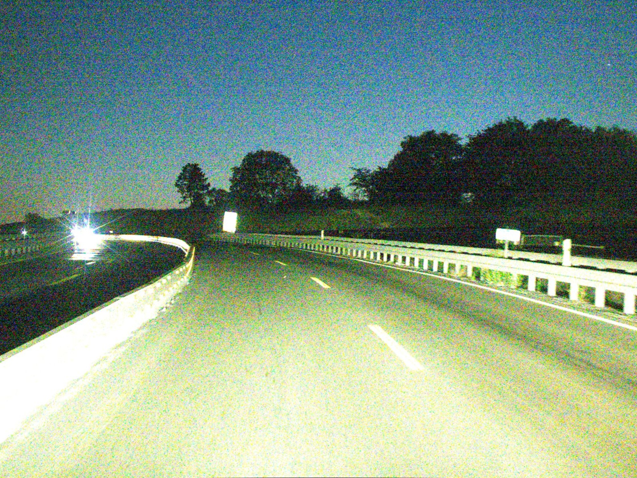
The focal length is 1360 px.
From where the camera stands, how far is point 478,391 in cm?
1232

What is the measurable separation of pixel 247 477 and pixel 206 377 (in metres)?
5.01

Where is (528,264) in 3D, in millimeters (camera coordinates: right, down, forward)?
(4914, 601, 31926)

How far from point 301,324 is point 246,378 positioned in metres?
6.58

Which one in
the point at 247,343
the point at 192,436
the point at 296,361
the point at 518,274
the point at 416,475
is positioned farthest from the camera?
the point at 518,274

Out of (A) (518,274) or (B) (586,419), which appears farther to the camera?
(A) (518,274)

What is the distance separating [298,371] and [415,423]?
352 centimetres

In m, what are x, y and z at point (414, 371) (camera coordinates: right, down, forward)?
(0.98, 1.33, 13.88)

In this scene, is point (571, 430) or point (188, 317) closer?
point (571, 430)

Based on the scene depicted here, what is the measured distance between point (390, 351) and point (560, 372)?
2.63 m

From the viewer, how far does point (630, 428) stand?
10.2 m

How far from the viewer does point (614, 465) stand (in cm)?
852

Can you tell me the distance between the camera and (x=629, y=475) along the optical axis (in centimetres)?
820

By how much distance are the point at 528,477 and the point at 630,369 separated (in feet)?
21.2

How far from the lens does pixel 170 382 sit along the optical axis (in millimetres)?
12632

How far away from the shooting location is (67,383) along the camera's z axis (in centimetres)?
1171

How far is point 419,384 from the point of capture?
12902mm

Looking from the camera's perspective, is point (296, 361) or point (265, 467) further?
point (296, 361)

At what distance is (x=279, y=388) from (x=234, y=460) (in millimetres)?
3624

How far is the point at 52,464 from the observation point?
844cm

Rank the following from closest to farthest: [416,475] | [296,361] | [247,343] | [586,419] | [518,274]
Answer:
[416,475] → [586,419] → [296,361] → [247,343] → [518,274]

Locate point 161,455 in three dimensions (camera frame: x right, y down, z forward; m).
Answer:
(-1.02, 1.38, 8.80)

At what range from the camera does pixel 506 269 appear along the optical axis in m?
34.3
